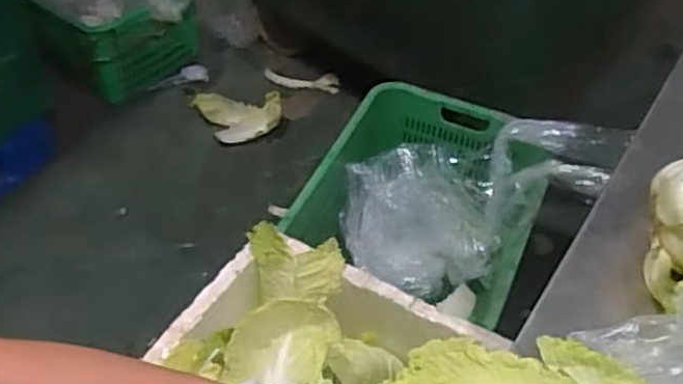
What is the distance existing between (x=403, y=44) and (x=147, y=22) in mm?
690

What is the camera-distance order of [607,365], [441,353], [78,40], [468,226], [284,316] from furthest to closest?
[78,40] > [468,226] > [284,316] > [441,353] > [607,365]

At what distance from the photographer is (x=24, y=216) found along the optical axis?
1.672 metres

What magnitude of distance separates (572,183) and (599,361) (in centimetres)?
78.8

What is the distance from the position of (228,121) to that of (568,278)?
1339 mm

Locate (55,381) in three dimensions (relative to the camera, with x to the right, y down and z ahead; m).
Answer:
(-0.160, 0.106, 0.374)

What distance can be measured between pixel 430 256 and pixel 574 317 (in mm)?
748

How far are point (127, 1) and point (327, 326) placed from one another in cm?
140.0

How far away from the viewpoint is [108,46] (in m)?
1.804

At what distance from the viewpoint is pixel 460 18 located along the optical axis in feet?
5.876

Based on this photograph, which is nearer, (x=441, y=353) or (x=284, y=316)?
(x=441, y=353)

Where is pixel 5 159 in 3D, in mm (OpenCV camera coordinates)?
(-834, -80, 1682)

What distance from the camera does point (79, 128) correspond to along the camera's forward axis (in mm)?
1791

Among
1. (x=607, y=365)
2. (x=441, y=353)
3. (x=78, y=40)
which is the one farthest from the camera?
(x=78, y=40)

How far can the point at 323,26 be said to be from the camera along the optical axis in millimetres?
1952

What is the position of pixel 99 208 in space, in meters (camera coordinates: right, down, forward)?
(-0.615, 0.042, 1.720)

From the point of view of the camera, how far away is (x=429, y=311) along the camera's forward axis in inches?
35.95

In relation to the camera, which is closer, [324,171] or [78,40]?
[324,171]

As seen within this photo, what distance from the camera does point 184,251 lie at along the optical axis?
163.3cm

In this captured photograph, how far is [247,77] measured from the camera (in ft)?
6.906

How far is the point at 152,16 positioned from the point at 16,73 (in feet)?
1.316

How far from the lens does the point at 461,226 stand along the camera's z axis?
1.434m

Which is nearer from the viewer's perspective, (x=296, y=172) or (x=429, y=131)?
(x=429, y=131)
